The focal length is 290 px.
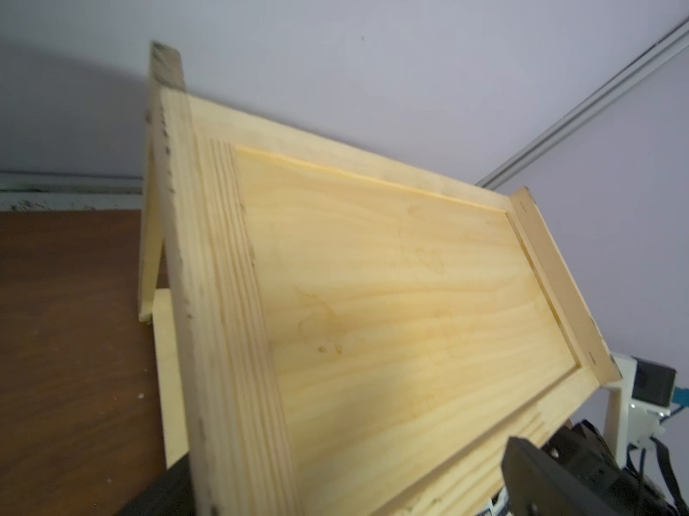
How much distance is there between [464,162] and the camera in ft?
1.85

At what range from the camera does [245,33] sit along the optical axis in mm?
233

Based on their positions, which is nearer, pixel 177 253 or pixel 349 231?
pixel 177 253

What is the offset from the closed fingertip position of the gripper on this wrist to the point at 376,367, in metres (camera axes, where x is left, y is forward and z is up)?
(-0.009, 0.032, 0.011)

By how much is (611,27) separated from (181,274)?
56.7 centimetres

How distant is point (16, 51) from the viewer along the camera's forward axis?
201mm

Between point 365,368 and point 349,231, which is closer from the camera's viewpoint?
point 365,368

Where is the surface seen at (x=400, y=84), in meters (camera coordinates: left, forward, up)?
(-0.064, 0.332, 0.180)

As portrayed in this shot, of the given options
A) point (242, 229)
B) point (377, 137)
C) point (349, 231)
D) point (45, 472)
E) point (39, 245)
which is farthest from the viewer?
point (377, 137)

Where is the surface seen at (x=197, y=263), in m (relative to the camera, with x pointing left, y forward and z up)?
(0.044, 0.089, -0.002)

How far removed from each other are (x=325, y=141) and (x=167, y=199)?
0.09 meters

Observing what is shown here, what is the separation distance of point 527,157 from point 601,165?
0.438ft

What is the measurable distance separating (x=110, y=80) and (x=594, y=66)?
0.61 meters

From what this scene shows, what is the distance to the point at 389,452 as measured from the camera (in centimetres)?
11.1

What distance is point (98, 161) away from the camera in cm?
28.8

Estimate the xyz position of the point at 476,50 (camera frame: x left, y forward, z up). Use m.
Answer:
(-0.147, 0.327, 0.214)

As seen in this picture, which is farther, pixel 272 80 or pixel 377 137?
pixel 377 137

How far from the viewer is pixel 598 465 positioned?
7.72 inches

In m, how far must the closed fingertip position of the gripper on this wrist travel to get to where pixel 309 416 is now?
0.02

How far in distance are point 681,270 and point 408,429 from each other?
68.9 centimetres

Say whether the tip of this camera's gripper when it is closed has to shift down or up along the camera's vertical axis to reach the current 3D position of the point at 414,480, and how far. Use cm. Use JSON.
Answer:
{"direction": "down", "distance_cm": 2.7}

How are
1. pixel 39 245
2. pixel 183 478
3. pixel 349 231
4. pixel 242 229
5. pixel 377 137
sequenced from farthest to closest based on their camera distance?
pixel 377 137
pixel 39 245
pixel 349 231
pixel 242 229
pixel 183 478

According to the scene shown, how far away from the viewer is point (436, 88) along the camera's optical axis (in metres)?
0.36

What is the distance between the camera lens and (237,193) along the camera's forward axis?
0.11 meters

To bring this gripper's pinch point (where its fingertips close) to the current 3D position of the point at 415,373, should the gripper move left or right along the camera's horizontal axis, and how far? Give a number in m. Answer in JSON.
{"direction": "right", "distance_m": 0.029}

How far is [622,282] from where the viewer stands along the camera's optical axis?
54.8 cm

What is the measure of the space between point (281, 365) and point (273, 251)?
4.1cm
